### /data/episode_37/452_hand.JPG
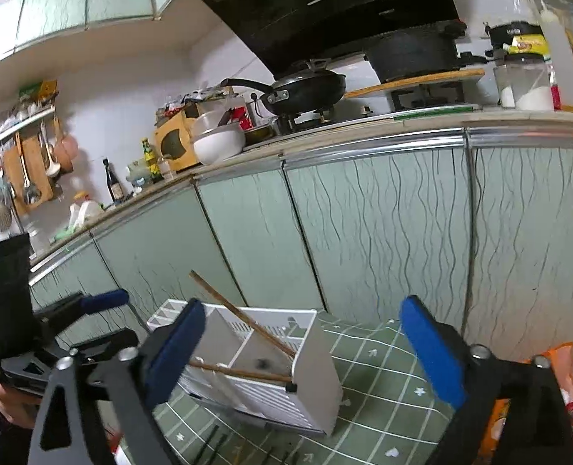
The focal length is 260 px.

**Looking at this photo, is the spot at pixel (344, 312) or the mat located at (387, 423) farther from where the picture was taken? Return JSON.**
{"result": "spot at pixel (344, 312)"}

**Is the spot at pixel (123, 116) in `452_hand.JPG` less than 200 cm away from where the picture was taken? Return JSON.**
{"result": true}

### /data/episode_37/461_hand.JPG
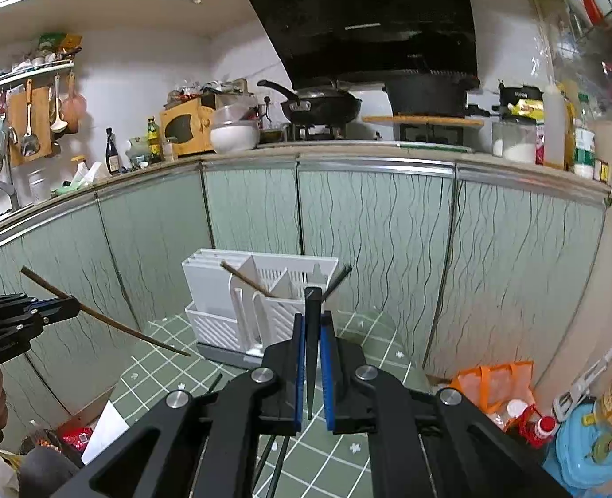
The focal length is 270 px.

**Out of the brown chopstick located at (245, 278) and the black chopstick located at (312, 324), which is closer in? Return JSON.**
{"result": "black chopstick"}

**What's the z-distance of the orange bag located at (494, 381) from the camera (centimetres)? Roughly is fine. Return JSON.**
{"result_cm": 52}

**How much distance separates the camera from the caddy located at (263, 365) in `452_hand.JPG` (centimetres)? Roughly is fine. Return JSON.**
{"result_cm": 28}

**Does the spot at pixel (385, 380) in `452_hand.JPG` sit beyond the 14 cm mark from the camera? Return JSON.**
{"result": true}

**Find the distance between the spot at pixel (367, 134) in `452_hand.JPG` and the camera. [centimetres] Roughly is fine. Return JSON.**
{"result_cm": 48}

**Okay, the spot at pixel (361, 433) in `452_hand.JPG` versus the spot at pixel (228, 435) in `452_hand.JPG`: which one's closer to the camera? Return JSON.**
{"result": "spot at pixel (361, 433) in `452_hand.JPG`"}

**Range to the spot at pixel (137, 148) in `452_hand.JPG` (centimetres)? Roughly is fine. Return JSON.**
{"result_cm": 123}

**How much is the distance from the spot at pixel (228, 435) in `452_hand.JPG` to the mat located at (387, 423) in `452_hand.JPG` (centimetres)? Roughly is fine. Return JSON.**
{"result_cm": 24}

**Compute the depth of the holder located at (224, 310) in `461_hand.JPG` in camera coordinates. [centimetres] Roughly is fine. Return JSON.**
{"result_cm": 41}

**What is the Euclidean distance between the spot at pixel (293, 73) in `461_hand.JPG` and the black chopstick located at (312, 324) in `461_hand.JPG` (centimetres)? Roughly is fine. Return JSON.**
{"result_cm": 138}

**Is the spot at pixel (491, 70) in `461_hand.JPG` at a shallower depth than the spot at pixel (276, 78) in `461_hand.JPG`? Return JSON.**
{"result": true}

